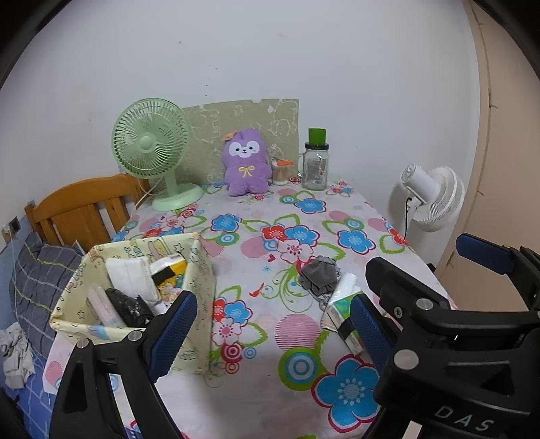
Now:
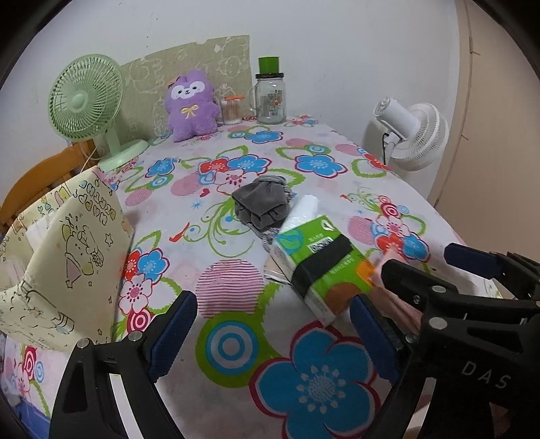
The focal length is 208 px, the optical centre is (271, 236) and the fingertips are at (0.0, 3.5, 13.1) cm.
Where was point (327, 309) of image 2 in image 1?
[358, 345]
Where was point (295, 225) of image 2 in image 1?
[343, 295]
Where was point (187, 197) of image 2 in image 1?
[257, 260]
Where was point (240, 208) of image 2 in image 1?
[305, 280]
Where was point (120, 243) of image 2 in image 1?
[211, 294]
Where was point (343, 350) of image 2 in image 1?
[364, 370]
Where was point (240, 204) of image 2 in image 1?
[306, 277]
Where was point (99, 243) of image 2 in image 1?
[205, 296]
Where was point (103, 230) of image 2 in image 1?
[206, 285]
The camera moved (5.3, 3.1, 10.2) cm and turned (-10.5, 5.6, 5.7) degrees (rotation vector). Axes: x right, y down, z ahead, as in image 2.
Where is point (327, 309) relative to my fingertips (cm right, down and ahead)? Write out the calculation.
Same point in image 1: (358, 345)
Lens distortion: too large to triangulate
Estimated depth ≈ 12.3 cm
Right of the camera ≈ 3.5 cm
Down from the camera ≈ 4.7 cm
From the fingertips = (right, down, depth) − fingertips = (3.5, 4.7, 12.3) − (0.0, 3.5, 13.1) = (3.5, 1.2, -0.8) cm
Would the fingertips close on that exact spot? maybe
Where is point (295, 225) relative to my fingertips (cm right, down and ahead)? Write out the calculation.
Same point in image 1: (343, 295)
Lens distortion: too large to triangulate
Estimated depth ≈ 18.4 cm
Right of the camera = (x − centre x) × depth / focal length = (295 − 271) × 18.4 / 208 = 2.1 cm
Down from the camera = (y − centre y) × depth / focal length = (225 − 236) × 18.4 / 208 = -1.0 cm
From the fingertips = (right, down, depth) − fingertips = (2.1, -1.0, 18.4) − (0.0, 3.5, 13.1) = (2.1, -4.5, 5.3) cm
Would the fingertips close on that exact spot? no
